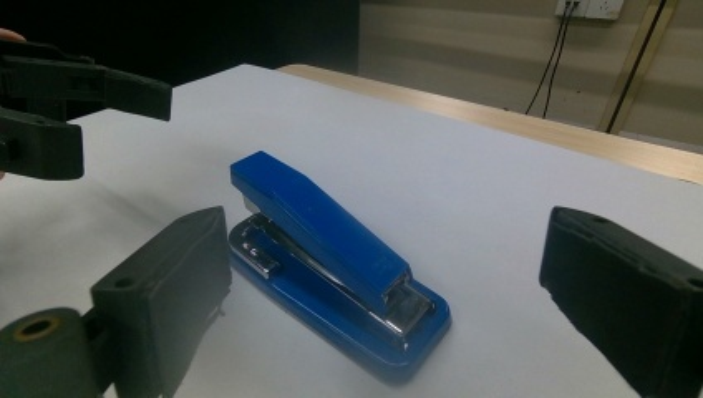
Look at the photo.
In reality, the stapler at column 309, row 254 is 0.06 meters wide.
